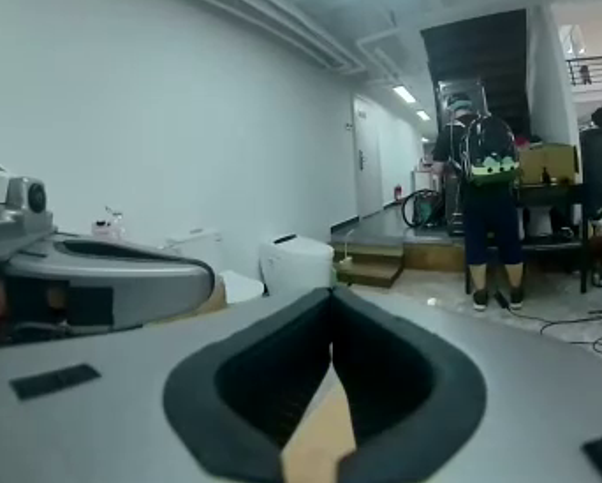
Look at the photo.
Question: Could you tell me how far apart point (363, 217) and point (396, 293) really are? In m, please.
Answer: 2.12

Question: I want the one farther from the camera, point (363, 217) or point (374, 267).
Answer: point (363, 217)

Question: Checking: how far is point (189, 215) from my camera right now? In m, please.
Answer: 1.79

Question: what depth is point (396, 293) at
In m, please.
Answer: 2.26

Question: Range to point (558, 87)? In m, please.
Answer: 1.56

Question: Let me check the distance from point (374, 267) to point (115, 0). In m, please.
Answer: 2.99

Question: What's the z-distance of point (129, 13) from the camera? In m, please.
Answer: 1.12

